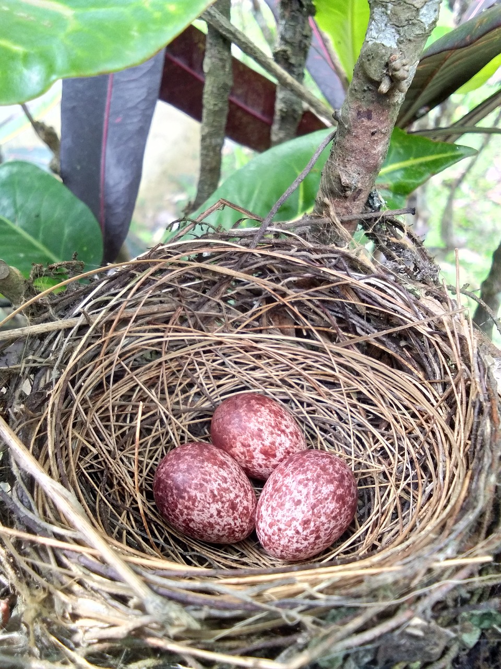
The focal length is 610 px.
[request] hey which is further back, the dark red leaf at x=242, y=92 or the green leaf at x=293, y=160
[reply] The dark red leaf
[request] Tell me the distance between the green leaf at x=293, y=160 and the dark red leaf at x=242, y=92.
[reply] 4.5 cm
